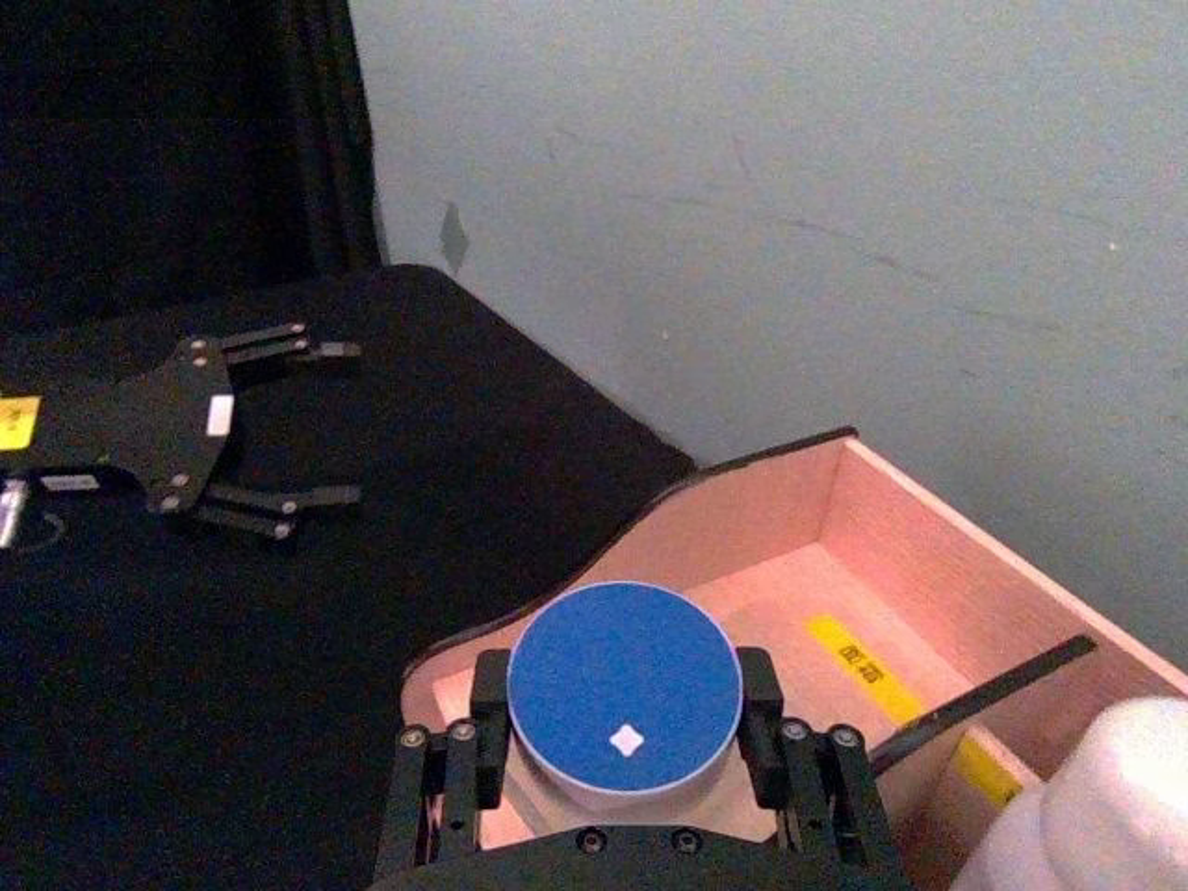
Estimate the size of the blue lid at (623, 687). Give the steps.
True span ≈ 4.6 cm
Edges: (509, 687), (741, 687)
Apparent span = 741 − 509 = 232 px
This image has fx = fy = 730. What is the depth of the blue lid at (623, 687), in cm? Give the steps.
Depth = focal length × true span ÷ apparent span = 730 × 4.6 ÷ 232 = 14.5 cm
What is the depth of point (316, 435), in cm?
52.9
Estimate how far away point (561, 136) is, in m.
0.525
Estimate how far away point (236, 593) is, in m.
0.400
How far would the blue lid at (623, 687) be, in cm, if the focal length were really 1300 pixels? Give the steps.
Depth = focal length × true span ÷ apparent span = 1300 × 4.6 ÷ 232 = 25.8 cm
